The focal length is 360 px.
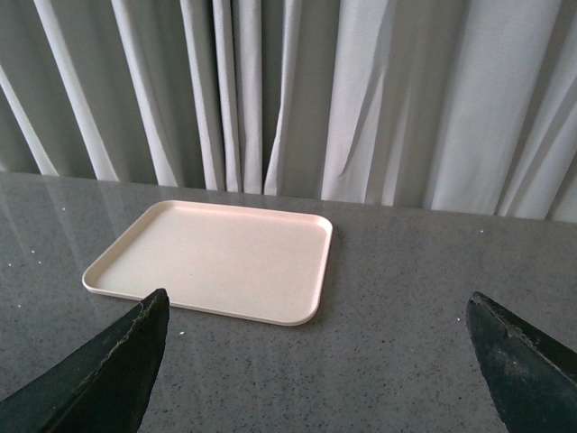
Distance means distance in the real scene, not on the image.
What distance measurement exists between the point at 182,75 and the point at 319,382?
1.704ft

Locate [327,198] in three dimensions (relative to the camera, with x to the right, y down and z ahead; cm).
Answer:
(7.0, -4.0, 65.0)

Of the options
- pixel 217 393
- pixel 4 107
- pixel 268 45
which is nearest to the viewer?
pixel 217 393

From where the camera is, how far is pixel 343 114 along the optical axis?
21.07 inches

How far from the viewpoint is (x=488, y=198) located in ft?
1.89

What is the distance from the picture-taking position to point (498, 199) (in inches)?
22.67

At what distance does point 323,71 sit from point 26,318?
1.670 ft

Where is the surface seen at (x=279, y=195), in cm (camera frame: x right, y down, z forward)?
(-1.8, -4.8, 67.1)

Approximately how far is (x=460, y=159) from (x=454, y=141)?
31mm

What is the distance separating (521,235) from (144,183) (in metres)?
0.70

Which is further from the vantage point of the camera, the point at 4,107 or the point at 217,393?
the point at 4,107

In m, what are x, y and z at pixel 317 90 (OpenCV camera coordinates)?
(0.045, -0.203, 0.558)

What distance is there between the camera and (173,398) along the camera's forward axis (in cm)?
33.3

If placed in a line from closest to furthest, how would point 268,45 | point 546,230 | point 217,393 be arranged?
1. point 217,393
2. point 268,45
3. point 546,230

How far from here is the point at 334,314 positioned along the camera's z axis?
0.42 meters

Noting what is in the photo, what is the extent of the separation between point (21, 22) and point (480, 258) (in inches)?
32.54

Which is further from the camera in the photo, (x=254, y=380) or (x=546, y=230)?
(x=546, y=230)

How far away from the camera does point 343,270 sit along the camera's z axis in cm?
48.8

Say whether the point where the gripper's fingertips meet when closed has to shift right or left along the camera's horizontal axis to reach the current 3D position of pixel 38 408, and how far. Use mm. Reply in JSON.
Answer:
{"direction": "left", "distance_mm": 49}

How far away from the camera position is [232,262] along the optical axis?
50.2cm

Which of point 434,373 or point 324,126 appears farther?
point 324,126

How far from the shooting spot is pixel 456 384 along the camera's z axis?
0.34 metres

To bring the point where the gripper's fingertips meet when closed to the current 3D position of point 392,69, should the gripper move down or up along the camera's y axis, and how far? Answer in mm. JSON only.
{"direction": "up", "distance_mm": 229}

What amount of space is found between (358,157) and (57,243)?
48.7 centimetres

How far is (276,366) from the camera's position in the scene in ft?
1.19

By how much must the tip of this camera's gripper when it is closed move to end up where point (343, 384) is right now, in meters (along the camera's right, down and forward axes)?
(0.045, 0.135, 0.243)

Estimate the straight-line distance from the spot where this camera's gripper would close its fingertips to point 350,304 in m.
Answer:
0.35
